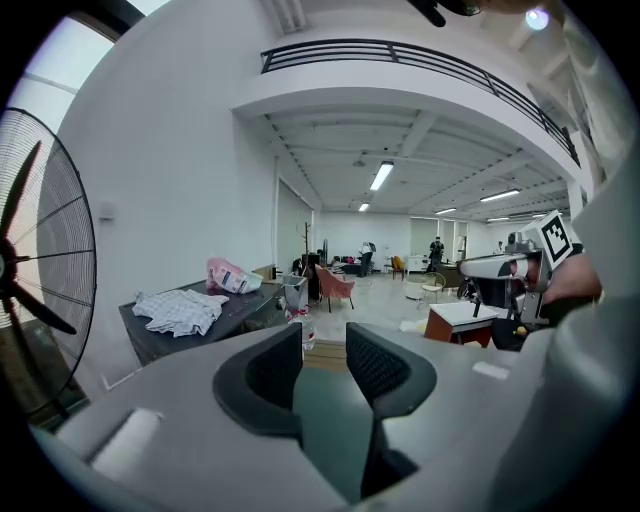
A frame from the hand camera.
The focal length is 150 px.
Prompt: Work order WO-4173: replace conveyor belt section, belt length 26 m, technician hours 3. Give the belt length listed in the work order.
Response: 26 m

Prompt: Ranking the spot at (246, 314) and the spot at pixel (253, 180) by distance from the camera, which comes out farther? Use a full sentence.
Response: Checking the spot at (246, 314) against the spot at pixel (253, 180), the farther from the camera turns out to be the spot at pixel (253, 180).

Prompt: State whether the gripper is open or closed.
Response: The gripper is open, with a gap between its two black fingers.

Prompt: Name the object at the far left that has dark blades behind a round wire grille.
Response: A large fan

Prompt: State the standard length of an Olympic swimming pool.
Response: 50 metres

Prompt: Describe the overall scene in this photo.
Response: This is a wide fisheye view of a bright, white-walled indoor space with a railed balcony above. Tables and chairs are spread around the room, and robotic equipment stands on the right. Ceiling lights run toward the back, where more furniture can be seen.

